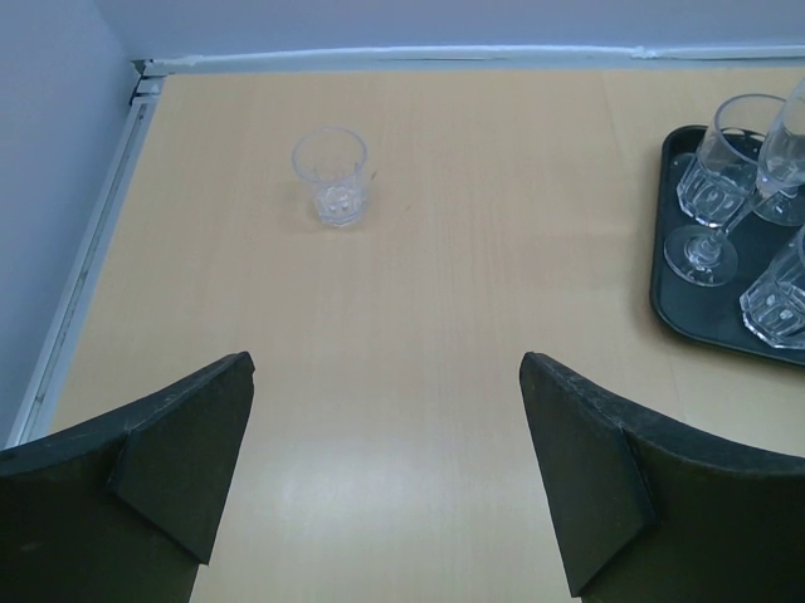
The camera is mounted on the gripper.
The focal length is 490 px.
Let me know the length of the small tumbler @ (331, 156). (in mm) Approximately 92 millimeters.
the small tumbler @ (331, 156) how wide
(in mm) Approximately 58 millimeters.
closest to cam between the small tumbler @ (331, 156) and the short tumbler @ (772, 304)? The short tumbler.
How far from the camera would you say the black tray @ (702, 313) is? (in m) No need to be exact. Approximately 0.42 meters.
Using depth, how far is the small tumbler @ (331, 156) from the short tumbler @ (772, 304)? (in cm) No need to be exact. Approximately 40 centimeters.
